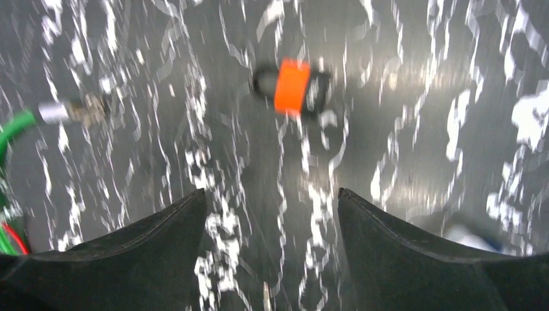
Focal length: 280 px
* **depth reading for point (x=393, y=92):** 0.242 m
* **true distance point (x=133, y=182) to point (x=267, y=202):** 0.166 m
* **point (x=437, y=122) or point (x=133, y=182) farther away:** Point (x=133, y=182)
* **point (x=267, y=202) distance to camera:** 0.296 m
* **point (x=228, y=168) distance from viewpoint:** 0.298 m
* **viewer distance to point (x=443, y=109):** 0.235 m
